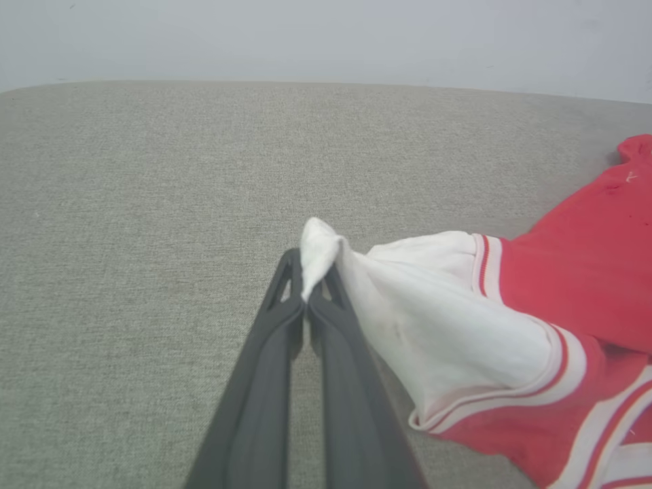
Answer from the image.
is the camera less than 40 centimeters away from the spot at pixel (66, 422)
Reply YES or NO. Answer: YES
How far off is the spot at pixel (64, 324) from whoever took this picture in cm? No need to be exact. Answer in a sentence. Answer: The camera depth at the spot at pixel (64, 324) is 18 centimeters.
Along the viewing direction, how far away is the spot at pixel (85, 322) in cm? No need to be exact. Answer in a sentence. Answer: The camera is separated from the spot at pixel (85, 322) by 18 centimeters.
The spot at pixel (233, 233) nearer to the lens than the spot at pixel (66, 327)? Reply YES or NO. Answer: NO
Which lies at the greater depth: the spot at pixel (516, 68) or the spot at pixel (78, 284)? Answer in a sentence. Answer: Of the spot at pixel (516, 68) and the spot at pixel (78, 284), the camera is farther from the spot at pixel (516, 68).
